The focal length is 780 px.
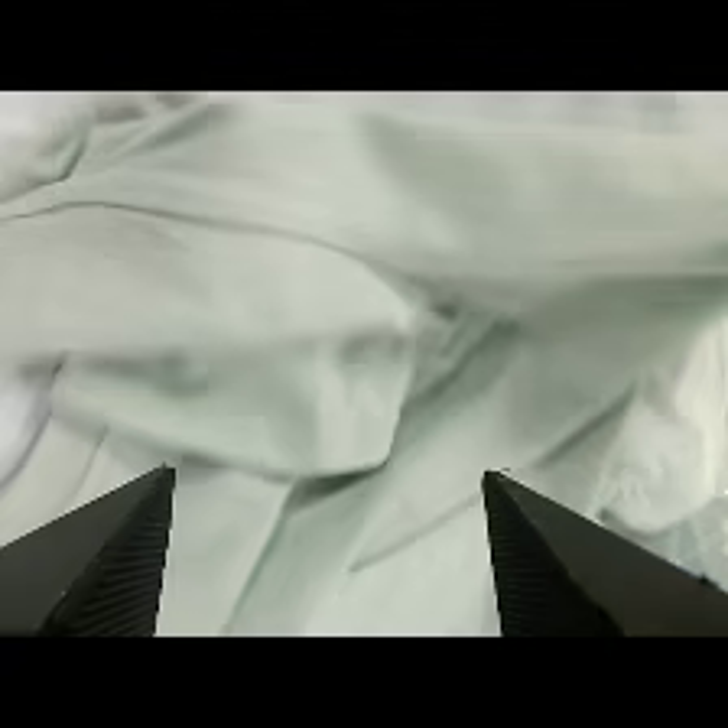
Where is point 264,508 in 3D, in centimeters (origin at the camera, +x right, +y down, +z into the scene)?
(-3.2, 5.7, 33.7)

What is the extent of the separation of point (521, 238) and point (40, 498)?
26.7 cm

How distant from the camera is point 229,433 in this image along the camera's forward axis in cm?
32.4

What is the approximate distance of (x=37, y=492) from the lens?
0.279 m

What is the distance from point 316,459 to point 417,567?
0.286 feet

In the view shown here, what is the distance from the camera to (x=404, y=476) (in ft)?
1.261

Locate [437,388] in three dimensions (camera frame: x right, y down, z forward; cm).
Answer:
(4.9, 0.6, 39.4)

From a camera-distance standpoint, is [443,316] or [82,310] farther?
[443,316]

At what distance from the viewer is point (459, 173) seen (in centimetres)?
39.4

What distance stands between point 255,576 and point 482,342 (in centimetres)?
16.6

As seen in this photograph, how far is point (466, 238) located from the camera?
0.398m

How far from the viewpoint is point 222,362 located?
320 millimetres

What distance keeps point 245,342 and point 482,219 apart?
0.153m

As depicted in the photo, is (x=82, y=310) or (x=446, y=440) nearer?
(x=82, y=310)

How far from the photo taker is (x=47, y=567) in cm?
8.0

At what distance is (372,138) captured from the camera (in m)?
0.359

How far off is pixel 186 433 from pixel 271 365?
1.86 inches

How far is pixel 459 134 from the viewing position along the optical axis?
1.286ft

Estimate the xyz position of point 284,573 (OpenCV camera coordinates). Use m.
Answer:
(-0.024, 0.087, 0.346)

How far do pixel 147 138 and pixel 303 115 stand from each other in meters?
0.073
